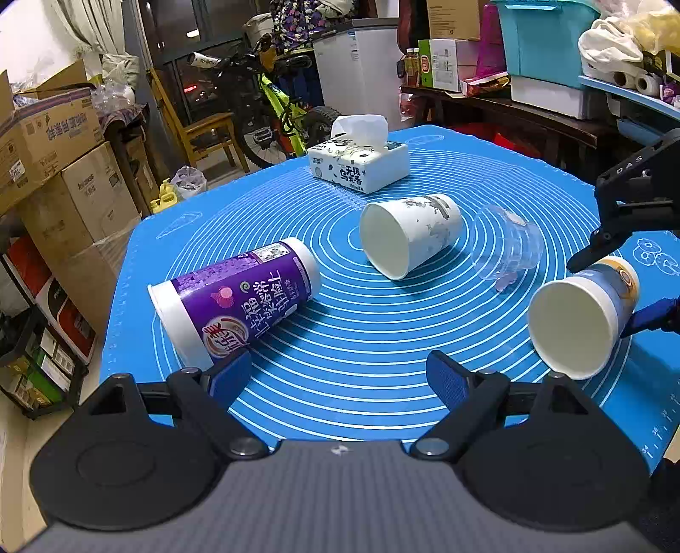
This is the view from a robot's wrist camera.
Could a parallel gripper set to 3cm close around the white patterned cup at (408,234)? no
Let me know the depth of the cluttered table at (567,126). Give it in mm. approximately 589mm
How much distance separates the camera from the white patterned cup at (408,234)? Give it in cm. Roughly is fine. approximately 24cm
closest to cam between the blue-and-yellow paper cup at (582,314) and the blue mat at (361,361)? the blue-and-yellow paper cup
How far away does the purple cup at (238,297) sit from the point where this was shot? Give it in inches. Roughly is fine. approximately 8in
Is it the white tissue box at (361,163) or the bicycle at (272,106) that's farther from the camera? the bicycle
